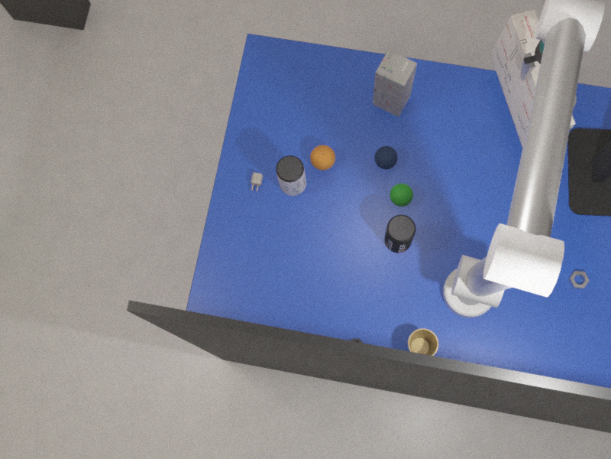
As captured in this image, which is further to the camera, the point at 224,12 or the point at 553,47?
the point at 224,12

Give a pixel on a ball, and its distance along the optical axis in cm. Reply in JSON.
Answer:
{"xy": [386, 157], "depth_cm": 189.9}

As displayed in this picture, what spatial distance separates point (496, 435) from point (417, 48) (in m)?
1.376

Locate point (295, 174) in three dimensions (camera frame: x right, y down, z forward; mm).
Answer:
(-24, -129, 1830)

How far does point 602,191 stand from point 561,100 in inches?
24.97

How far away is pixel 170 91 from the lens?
2866mm

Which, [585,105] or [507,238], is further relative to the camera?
[585,105]

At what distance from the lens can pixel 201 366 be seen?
8.611 feet

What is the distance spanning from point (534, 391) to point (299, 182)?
712 mm

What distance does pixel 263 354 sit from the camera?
6.392 feet

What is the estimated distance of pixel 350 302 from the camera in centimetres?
187.6

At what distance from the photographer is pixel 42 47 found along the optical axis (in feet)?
9.622

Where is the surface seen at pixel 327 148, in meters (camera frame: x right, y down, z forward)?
(0.053, -0.196, 1.915)

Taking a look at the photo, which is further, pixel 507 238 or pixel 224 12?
pixel 224 12

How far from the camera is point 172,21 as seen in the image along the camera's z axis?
9.622 ft

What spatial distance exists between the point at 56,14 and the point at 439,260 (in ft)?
5.830

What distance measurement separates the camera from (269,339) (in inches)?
58.04

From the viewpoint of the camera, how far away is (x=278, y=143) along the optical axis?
198.0cm
